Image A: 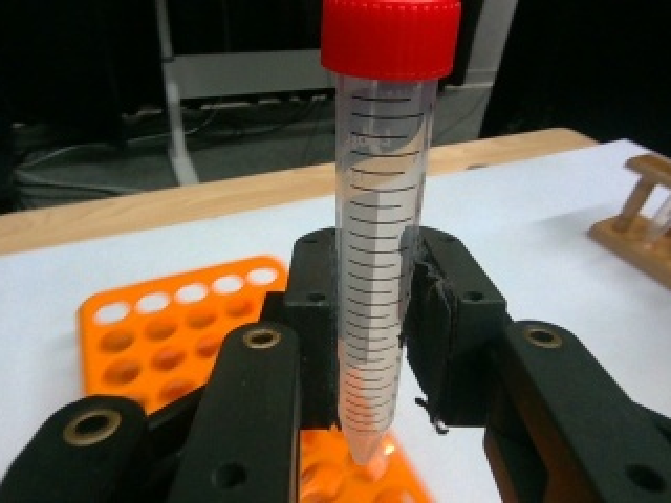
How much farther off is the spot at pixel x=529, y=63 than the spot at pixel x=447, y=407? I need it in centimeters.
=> Close to 131.1 centimetres.
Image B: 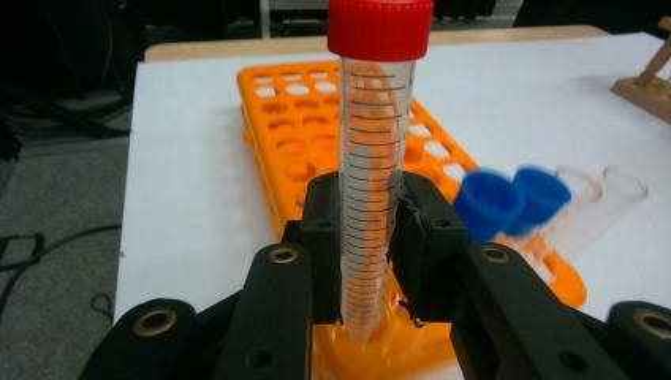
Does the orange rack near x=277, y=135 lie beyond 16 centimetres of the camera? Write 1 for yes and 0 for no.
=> 1
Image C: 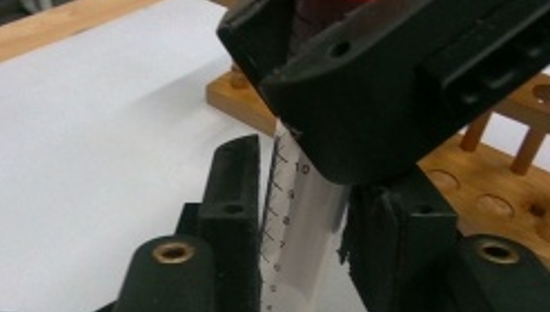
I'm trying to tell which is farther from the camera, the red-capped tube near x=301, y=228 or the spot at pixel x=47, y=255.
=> My answer is the spot at pixel x=47, y=255.
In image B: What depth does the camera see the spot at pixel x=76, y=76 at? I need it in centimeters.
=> Estimated at 118.2 centimetres.
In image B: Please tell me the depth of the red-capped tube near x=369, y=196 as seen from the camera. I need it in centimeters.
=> Depth: 8.3 centimetres.
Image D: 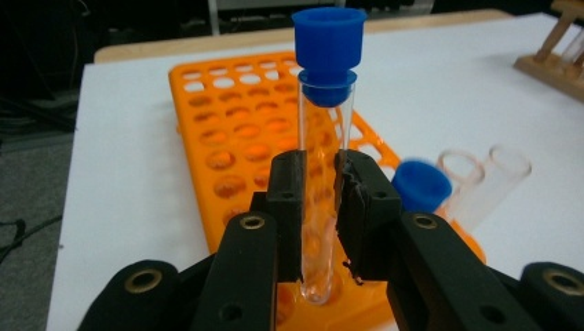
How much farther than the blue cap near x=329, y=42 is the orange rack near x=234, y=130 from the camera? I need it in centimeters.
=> The orange rack near x=234, y=130 is 14.7 centimetres farther back.
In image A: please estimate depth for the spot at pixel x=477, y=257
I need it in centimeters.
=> Maybe 40.8 centimetres.
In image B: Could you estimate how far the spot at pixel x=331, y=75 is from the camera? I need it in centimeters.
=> That's 28.1 centimetres.
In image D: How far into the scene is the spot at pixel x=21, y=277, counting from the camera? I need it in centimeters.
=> Approximately 80.3 centimetres.
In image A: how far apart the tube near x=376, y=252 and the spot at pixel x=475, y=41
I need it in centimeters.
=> approx 287.1 centimetres
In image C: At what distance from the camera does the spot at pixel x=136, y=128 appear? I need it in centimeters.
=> It's 31.4 centimetres away.
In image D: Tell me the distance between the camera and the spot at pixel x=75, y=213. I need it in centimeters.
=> It's 20.4 centimetres away.
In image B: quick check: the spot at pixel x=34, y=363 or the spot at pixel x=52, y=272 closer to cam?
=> The spot at pixel x=34, y=363, I think.
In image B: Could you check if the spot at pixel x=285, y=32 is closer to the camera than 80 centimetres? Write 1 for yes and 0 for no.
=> 0
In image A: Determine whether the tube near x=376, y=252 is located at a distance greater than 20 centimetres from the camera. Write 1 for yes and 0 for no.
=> 0
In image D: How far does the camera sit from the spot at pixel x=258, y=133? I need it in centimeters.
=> 20.3 centimetres from the camera.
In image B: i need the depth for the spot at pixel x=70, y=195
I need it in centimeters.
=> It's 104.8 centimetres away.
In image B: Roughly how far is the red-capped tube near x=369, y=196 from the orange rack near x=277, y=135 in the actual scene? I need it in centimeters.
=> Just about 14.2 centimetres.
